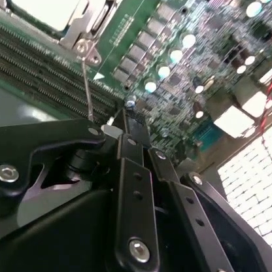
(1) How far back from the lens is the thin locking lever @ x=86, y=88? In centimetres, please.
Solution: 19.5 cm.
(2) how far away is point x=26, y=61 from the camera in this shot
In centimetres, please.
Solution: 18.7 cm.
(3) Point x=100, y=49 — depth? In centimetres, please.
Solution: 18.3 cm.
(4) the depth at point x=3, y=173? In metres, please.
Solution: 0.069 m.
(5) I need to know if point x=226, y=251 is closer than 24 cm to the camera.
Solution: Yes.
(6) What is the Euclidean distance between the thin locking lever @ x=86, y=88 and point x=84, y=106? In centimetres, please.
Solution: 1.9 cm.
